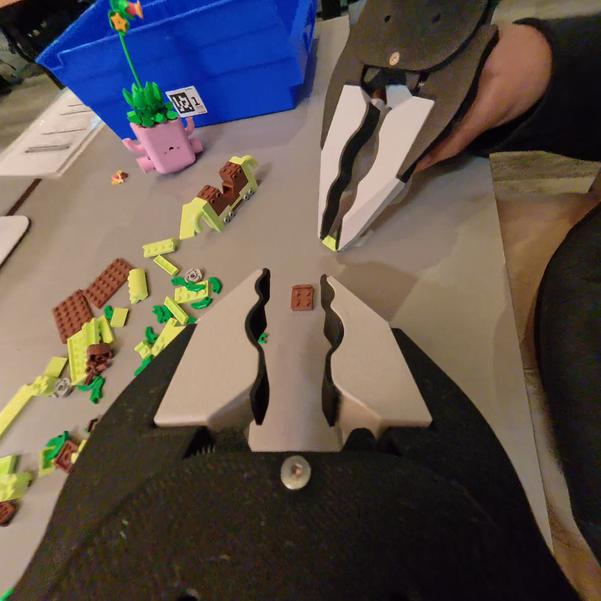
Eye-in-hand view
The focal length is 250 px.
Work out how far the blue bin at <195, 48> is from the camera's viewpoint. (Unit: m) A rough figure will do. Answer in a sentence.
It's about 0.26 metres away.

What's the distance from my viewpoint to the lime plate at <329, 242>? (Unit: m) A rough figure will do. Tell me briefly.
Estimated at 0.21 metres.

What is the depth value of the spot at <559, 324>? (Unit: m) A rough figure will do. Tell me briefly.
0.13 metres, roughly.

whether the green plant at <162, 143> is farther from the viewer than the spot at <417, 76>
Yep

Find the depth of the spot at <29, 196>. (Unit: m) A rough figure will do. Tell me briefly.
0.37 metres, roughly.

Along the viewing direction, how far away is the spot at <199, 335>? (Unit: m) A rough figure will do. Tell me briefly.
About 0.09 metres.

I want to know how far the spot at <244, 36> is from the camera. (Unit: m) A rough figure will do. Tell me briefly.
About 0.25 metres from the camera.

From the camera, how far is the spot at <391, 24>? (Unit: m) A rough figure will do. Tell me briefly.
Estimated at 0.14 metres.

